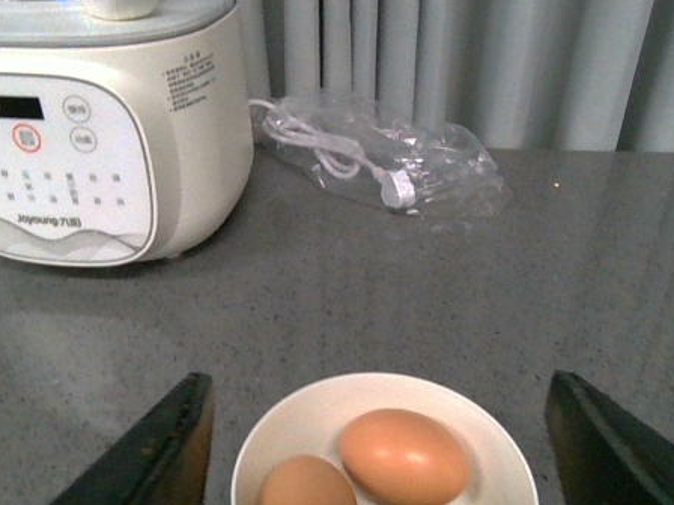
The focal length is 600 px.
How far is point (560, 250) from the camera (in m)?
0.470
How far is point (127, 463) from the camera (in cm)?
7.5
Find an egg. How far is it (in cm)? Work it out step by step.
Location: (402, 457)
Edge pixels: (342, 459), (468, 459)
Span in pixels = 468 - 342 = 126 px
Physical span ~ 5.5 cm
Distance from the camera = focal length * physical span / span in pixels = 600 * 5.5 / 126 = 26.2 cm
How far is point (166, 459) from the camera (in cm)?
7.7
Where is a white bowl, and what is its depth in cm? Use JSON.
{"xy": [306, 424], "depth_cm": 27.3}
